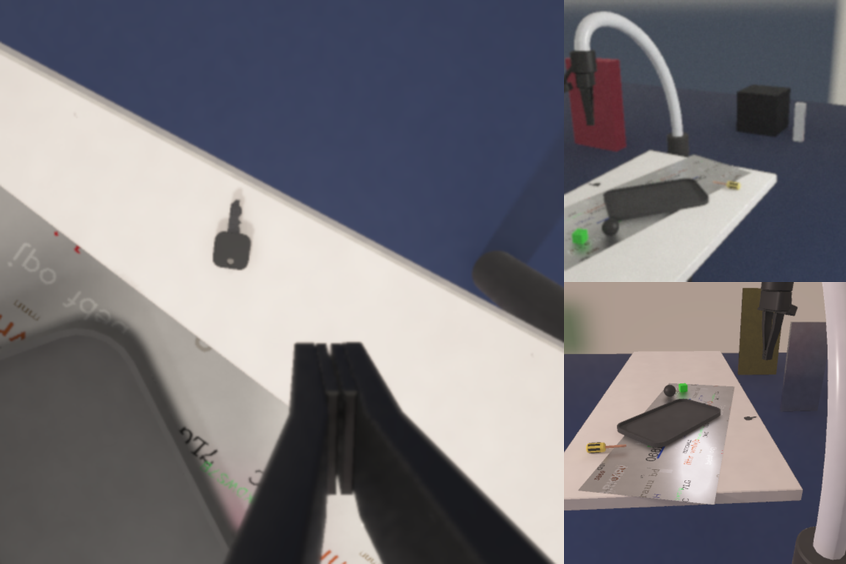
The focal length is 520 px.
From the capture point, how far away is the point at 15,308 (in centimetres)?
31.1

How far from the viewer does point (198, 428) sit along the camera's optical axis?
0.332 m

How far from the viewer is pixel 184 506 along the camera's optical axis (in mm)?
347

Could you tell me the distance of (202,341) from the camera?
1.034ft

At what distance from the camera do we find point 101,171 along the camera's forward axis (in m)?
0.287

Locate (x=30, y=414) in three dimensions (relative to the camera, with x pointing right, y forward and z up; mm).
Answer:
(-159, 329, -84)

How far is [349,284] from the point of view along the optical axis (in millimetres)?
303

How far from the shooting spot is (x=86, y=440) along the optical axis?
0.333m

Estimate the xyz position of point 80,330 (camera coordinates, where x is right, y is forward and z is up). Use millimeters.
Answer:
(-116, 300, -28)

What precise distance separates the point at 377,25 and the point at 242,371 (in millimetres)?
824

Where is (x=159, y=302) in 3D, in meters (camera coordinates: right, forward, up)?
(-0.073, 0.309, -0.012)

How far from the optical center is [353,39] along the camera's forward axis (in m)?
0.943

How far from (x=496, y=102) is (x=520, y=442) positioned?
2.655 ft

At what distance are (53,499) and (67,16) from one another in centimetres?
89.1

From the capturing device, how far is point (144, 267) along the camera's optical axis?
30.2cm

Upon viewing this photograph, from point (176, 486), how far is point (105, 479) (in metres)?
0.047

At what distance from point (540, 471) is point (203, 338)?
0.761 ft
